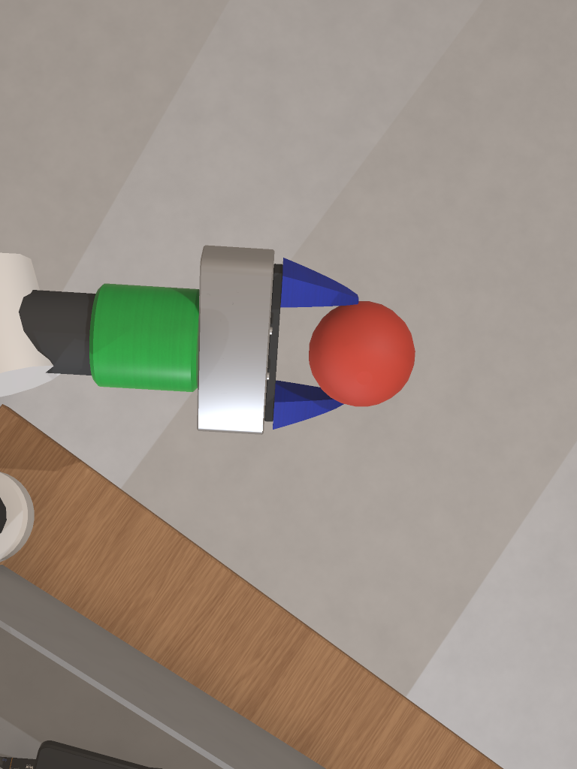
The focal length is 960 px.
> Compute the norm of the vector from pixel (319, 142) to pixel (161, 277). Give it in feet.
1.3 feet
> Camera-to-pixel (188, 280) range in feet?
5.7 feet
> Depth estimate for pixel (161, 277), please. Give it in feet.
5.7 feet
